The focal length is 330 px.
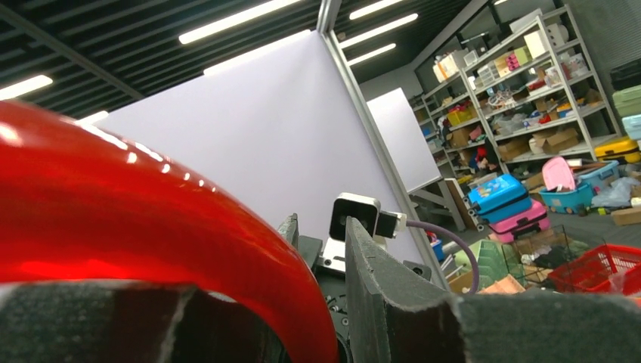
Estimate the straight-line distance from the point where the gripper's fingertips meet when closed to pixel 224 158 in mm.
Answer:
703

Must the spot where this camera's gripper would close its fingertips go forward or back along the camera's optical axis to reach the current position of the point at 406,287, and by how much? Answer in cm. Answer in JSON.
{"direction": "back", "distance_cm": 7.7}

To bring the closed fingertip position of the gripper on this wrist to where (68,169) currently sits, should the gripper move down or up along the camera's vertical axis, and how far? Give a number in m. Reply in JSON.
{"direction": "up", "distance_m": 0.019}

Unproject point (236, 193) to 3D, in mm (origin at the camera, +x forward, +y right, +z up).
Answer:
(803, -221, -23)

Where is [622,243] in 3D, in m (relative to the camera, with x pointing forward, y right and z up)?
(2.354, 2.156, -0.431)

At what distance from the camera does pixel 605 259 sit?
2.030 meters

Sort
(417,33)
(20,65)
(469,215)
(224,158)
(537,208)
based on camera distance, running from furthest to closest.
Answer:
(417,33)
(469,215)
(537,208)
(20,65)
(224,158)

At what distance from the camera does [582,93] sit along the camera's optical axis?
3.620m

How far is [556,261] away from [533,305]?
8.609ft

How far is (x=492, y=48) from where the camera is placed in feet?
13.296

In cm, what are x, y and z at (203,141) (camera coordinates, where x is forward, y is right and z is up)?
(79.7, -30.0, 10.5)

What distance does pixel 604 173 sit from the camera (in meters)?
3.084

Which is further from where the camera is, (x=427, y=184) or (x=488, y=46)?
(x=488, y=46)

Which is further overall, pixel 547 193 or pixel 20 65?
pixel 547 193

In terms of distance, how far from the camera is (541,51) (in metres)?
3.563

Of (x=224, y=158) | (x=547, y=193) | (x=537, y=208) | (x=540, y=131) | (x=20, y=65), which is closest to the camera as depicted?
(x=224, y=158)

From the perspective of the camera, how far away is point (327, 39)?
2.691 ft

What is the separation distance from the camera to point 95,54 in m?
2.289

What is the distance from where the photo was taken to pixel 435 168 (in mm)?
3923

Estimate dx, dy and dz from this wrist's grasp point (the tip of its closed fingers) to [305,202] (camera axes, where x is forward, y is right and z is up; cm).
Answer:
(67.4, -5.2, -2.7)

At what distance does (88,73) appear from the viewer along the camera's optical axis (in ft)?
8.026

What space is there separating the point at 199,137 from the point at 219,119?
66 millimetres

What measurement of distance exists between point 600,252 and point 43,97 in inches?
160.24

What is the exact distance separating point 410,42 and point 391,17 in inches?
42.23

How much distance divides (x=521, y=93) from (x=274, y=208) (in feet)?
14.285

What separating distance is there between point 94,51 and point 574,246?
3595 millimetres

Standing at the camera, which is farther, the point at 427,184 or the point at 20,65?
the point at 427,184
